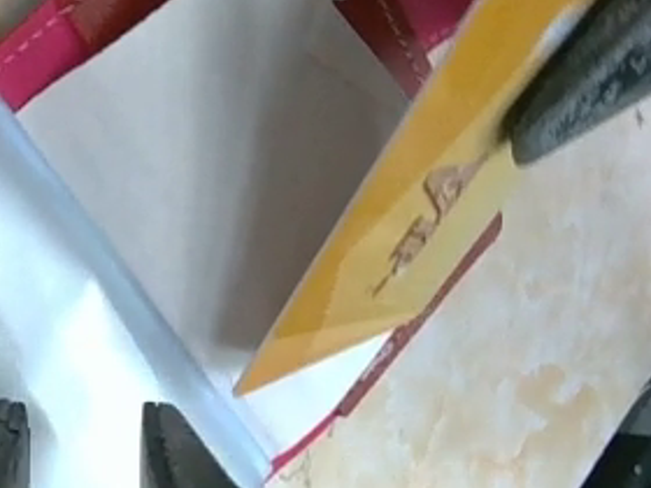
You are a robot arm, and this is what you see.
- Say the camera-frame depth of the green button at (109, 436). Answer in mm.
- Not in frame
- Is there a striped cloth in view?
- No
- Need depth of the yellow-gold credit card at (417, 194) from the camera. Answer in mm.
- 167 mm
